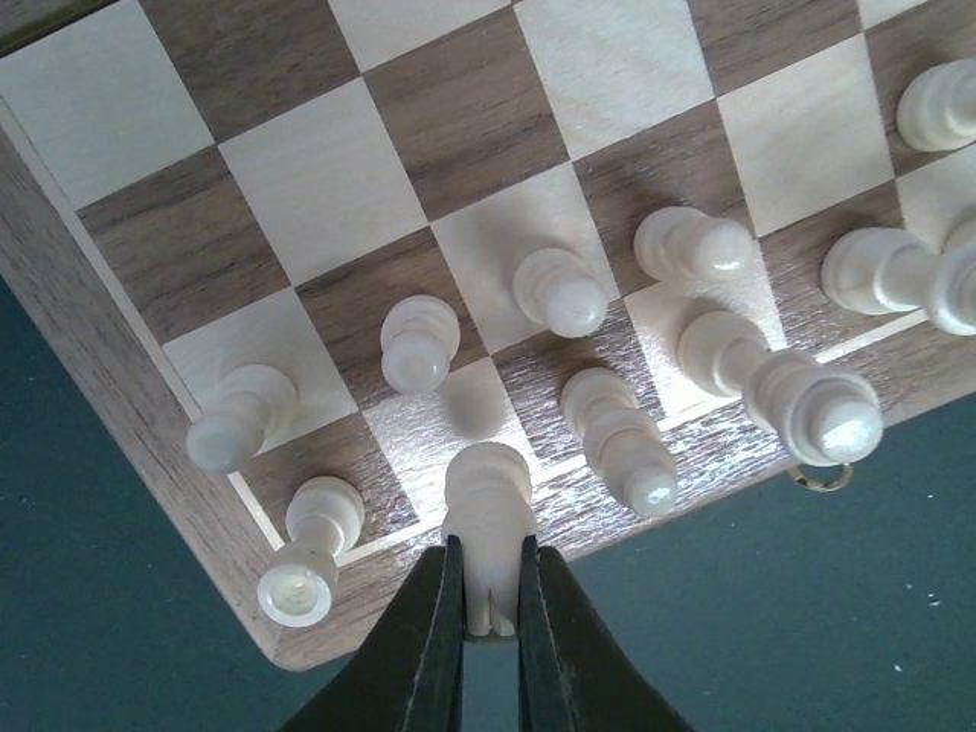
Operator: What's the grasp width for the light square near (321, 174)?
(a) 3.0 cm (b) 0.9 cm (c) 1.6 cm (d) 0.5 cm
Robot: (a)
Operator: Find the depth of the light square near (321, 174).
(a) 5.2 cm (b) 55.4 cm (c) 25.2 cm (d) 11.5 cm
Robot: (d)
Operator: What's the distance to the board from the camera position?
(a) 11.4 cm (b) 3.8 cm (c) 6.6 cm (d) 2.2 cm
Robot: (a)
